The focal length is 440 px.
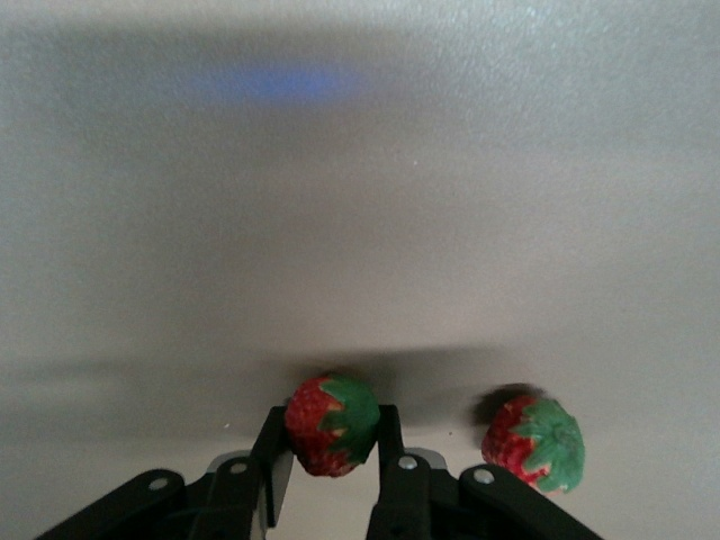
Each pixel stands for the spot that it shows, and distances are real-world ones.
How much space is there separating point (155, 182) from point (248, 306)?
0.046 metres

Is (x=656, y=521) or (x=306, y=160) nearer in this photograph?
(x=306, y=160)

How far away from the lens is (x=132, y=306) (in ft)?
0.460

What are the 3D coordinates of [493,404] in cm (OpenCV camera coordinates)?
(4.9, 4.9, 16.2)

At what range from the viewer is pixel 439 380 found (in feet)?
0.512

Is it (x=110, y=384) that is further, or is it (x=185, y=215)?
(x=110, y=384)

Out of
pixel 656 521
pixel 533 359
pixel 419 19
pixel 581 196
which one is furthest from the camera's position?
pixel 656 521

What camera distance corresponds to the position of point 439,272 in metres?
0.137

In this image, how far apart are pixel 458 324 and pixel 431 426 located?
47 mm

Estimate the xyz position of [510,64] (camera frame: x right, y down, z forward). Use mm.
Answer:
(38, -53, 111)

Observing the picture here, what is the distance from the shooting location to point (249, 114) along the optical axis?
0.115m

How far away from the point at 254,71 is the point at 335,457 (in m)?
0.114

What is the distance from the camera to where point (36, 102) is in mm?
113

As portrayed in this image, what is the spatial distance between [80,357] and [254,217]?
8.3cm

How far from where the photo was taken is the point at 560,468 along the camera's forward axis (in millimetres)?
138

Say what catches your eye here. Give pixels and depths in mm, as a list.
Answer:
- strawberry (330,424): 135 mm

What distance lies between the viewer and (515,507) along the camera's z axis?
9.6 cm

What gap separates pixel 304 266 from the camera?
135mm
